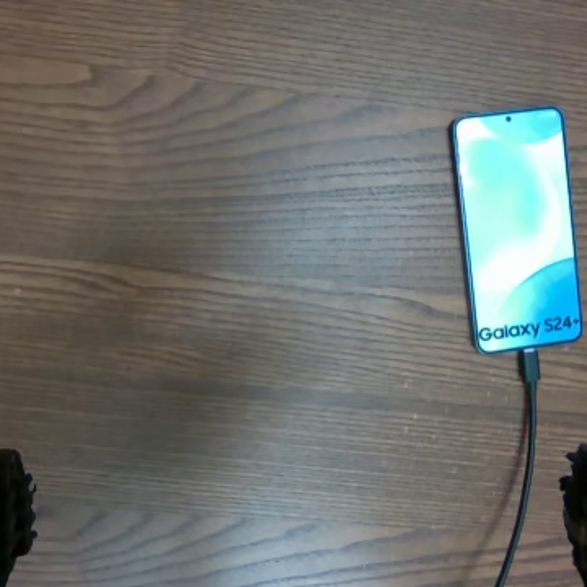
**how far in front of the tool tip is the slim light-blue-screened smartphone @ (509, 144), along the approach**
281 millimeters

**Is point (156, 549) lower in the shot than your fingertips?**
Yes

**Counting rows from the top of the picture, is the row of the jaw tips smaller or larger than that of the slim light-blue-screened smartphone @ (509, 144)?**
Larger

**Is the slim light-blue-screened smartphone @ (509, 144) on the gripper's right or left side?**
Right

